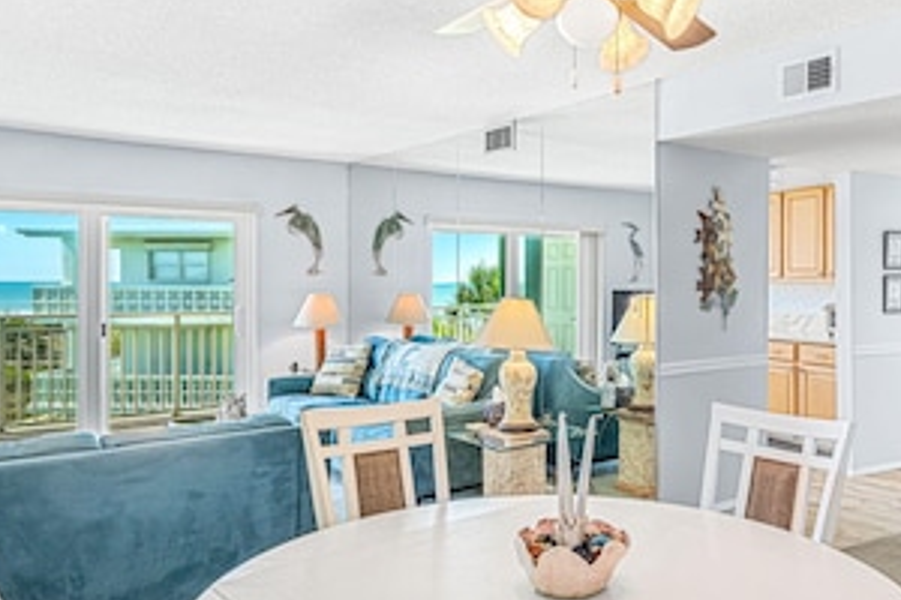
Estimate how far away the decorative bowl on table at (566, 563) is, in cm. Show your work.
Opposite edges: (517, 546), (629, 546)
Physical span: about 21.1 cm
Span in the image = 629 - 517 = 112 px
Focal length: about 850 px
Distance = focal length * physical span / span in the image = 850 * 21.1 / 112 = 160.1 cm
